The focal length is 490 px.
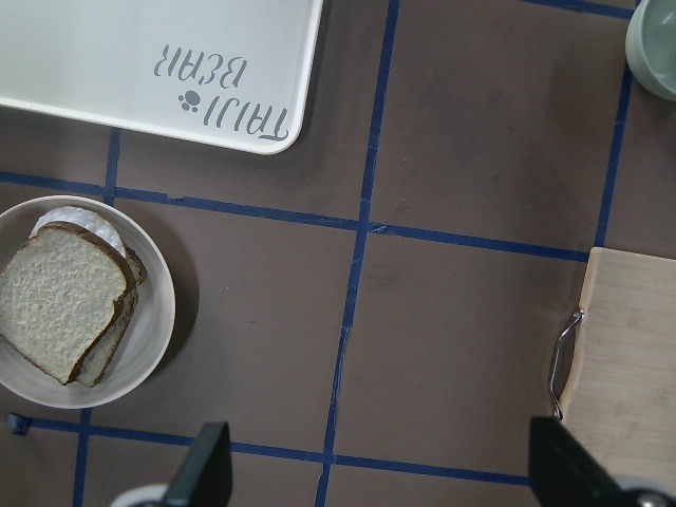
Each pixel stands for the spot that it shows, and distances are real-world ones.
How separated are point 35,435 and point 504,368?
1.555 feet

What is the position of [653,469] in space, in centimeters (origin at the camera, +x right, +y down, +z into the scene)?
(31.5, 21.7, 49.0)

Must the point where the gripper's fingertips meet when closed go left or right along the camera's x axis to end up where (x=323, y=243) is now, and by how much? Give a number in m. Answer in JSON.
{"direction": "left", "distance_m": 0.028}

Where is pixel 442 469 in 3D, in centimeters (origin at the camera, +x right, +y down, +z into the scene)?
(10.4, 22.0, 50.0)

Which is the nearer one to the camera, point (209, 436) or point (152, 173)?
point (209, 436)

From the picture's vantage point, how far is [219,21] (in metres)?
0.456

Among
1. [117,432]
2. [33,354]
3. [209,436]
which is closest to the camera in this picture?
[209,436]

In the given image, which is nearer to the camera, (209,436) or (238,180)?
(209,436)

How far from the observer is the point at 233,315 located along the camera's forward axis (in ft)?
1.580

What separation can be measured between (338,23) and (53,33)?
265 mm

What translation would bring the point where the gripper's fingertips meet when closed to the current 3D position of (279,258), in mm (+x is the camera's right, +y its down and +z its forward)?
(-71, -53, 317)

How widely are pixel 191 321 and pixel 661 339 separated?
46.0 cm

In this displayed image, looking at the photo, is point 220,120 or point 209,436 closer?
point 209,436

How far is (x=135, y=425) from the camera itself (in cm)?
48.9

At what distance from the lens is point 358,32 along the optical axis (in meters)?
0.461

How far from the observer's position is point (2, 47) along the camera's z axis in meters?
0.452

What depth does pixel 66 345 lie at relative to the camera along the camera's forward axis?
0.443 metres

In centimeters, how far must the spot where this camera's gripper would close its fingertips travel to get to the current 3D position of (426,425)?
36.2

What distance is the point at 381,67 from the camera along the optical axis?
464 millimetres

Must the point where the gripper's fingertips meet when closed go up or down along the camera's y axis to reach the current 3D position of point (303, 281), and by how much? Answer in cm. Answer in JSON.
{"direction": "up", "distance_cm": 3.0}

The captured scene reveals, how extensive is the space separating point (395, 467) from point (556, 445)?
40.7 cm

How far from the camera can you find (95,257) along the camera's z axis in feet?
1.390

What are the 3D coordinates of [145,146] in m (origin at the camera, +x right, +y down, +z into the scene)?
(-0.185, -0.102, 0.466)

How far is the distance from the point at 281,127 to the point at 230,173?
0.065 m

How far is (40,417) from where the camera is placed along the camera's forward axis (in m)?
0.487

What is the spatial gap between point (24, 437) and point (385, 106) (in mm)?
484

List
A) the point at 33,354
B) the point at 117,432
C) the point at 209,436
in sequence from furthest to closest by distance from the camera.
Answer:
the point at 117,432 > the point at 33,354 > the point at 209,436
